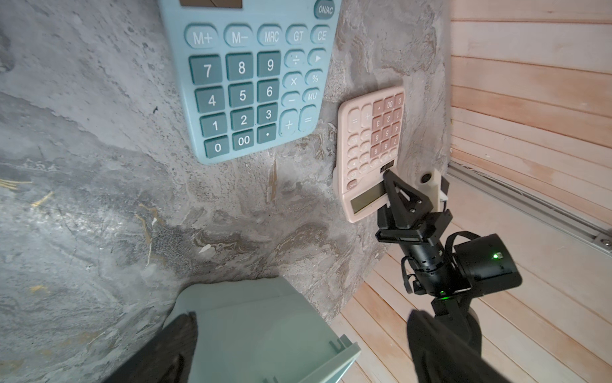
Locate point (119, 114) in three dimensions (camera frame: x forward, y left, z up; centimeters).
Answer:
(13.3, 11.3, 4.3)

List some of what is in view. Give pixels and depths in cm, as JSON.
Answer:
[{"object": "teal calculator", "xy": [251, 85], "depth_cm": 15.4}, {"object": "pink calculator", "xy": [371, 141], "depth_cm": 28.9}]

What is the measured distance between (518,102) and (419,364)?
0.476 metres

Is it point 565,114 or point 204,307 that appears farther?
point 565,114

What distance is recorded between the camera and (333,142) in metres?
0.272

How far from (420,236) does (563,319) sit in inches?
21.67

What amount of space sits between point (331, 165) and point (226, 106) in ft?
0.549

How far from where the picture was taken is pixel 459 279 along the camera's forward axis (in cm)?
32.8

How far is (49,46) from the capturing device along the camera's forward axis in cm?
10.4

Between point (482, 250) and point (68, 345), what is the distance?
0.460m

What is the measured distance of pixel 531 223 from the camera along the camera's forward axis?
0.590 meters

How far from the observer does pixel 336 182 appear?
0.985ft

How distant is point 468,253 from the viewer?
0.314 metres

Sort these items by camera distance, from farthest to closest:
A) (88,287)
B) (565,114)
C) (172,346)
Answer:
(565,114) > (88,287) > (172,346)

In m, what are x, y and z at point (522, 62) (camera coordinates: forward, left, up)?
(0.323, -0.307, 0.172)

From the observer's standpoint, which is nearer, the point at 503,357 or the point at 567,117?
the point at 567,117

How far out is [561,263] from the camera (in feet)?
1.793

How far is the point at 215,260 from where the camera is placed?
247 mm
